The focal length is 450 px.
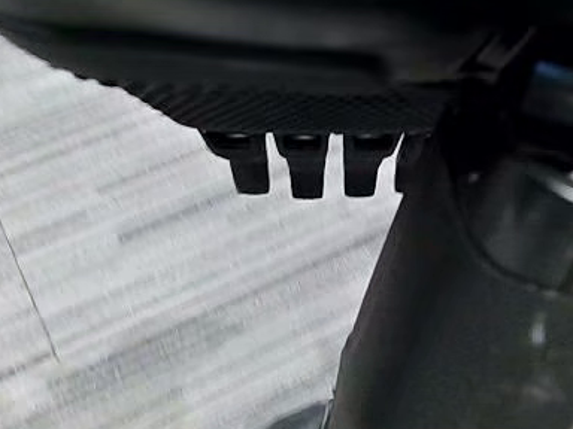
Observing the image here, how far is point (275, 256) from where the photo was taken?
61.5 centimetres

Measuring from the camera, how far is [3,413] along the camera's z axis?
56.5 centimetres

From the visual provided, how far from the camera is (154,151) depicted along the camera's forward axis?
2.182 ft

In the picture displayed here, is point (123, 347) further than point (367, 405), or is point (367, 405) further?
point (123, 347)

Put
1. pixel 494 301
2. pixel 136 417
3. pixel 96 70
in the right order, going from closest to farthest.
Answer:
pixel 494 301
pixel 96 70
pixel 136 417

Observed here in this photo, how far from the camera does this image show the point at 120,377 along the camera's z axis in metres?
0.57

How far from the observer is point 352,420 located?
0.204 feet

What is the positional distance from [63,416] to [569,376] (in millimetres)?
640

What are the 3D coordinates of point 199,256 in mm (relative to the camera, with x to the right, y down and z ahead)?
(-114, 58, 616)

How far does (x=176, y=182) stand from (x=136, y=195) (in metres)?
0.06

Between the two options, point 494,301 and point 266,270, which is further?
point 266,270

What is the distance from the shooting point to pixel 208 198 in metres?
0.64

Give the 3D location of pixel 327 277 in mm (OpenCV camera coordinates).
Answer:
(57, 86, 605)

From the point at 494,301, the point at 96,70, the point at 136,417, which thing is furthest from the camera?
the point at 136,417

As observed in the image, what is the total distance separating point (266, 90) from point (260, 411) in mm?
554

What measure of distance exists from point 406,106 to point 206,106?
0.03m

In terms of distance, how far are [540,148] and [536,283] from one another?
0.61 inches

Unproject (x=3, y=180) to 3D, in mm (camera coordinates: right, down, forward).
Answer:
(-370, -41, 655)

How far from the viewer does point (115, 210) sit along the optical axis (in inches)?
25.13

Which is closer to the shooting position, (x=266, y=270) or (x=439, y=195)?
(x=439, y=195)

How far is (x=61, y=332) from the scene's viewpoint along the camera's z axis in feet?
1.94

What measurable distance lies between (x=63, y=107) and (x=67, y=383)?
0.37 m

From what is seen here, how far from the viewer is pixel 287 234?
2.050 ft
